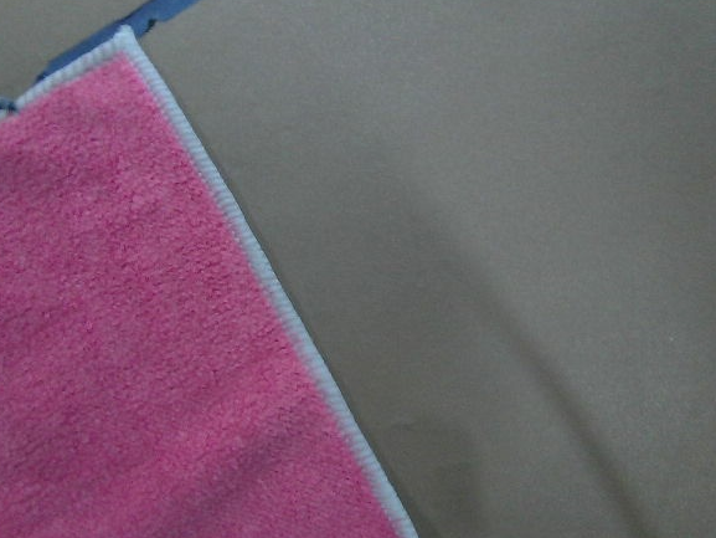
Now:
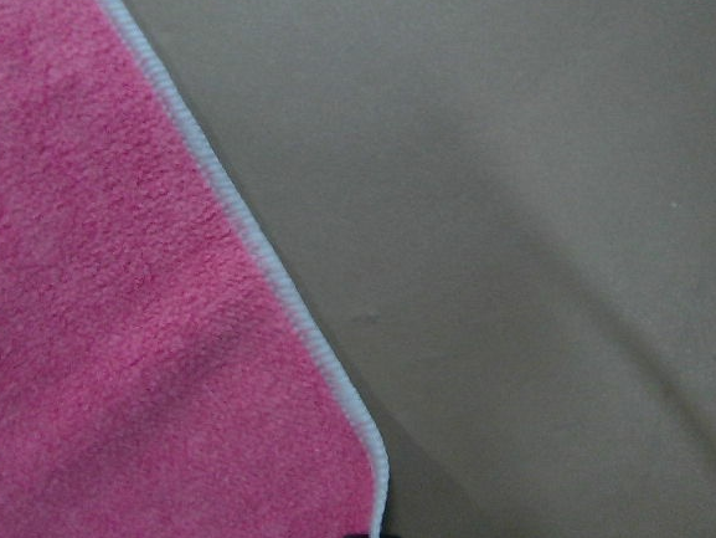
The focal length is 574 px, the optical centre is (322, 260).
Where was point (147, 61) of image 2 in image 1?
[219, 193]
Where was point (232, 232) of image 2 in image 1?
[289, 345]
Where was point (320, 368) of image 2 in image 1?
[362, 468]
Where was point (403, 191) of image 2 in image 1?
[438, 316]
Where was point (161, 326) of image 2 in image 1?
[224, 426]
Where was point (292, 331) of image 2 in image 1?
[338, 434]
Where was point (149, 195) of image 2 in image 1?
[217, 310]
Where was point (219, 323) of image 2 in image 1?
[275, 426]
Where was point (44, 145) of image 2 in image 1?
[125, 262]
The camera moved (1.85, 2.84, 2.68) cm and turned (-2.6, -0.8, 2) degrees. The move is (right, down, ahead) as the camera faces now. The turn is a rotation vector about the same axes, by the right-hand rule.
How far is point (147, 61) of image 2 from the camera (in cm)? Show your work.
Match in image 1: (219, 193)
Lens distortion: small
With the camera's turn undone = (219, 193) rotated by (2.6, 0.8, -2) degrees = (224, 170)
Shift in y = 170 - 61 = 109 px
Pixels from centre = 170 - 260 = -90 px
Depth = (focal length * move down - pixels from centre * move ahead) / shift = (574 * 2.84 - (-90) * 2.68) / 109 = (1630.16 - (-241.2)) / 109 = 1871.36 / 109 = 17.2 cm
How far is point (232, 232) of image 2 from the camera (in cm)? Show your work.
Match in image 1: (289, 345)
Lens distortion: small
With the camera's turn undone = (289, 345) rotated by (2.6, 0.8, -2) degrees = (300, 319)
Shift in y = 319 - 232 = 87 px
Pixels from centre = 319 - 260 = 59 px
Depth = (focal length * move down - pixels from centre * move ahead) / shift = (574 * 2.84 - 59 * 2.68) / 87 = (1630.16 - 158.12) / 87 = 1472.04 / 87 = 16.9 cm
